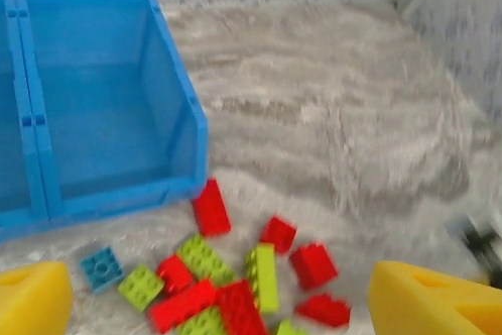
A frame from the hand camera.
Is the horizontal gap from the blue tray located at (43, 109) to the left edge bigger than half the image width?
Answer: no
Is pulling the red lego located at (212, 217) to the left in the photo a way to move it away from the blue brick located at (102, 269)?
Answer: no
